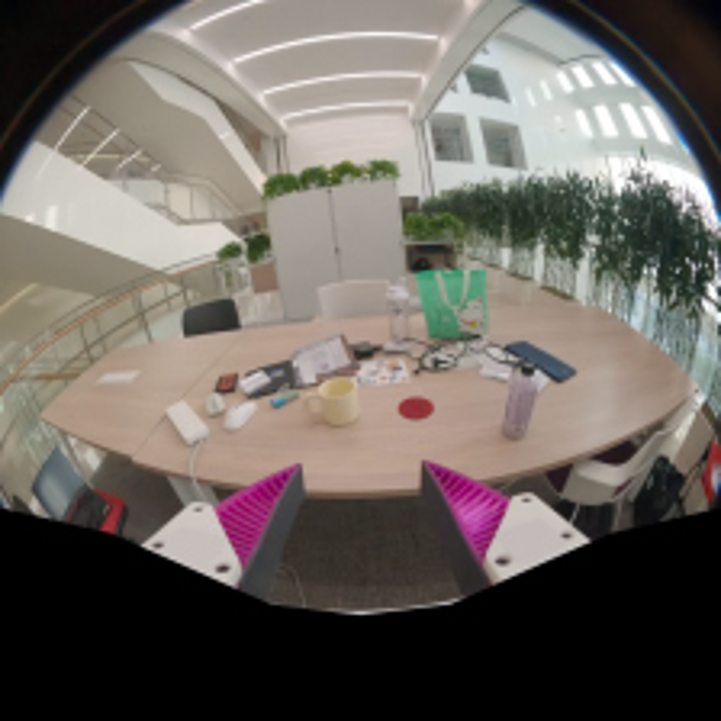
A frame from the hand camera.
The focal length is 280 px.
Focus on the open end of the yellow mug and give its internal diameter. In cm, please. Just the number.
8
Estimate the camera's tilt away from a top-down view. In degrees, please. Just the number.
63
